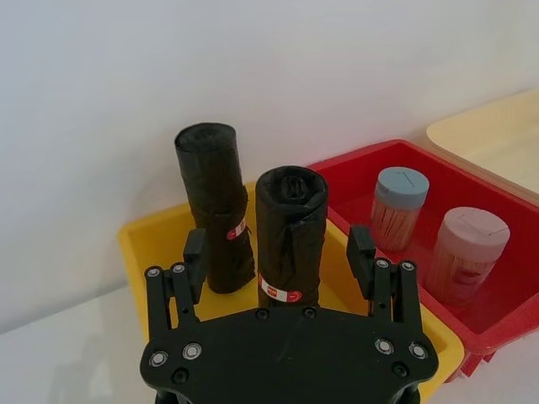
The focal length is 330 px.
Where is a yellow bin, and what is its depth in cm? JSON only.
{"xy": [135, 241], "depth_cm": 31.6}
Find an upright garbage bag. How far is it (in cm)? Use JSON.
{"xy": [290, 210], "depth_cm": 17.6}
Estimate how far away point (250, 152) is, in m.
0.339
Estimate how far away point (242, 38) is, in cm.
27.7
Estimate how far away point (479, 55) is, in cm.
45.9
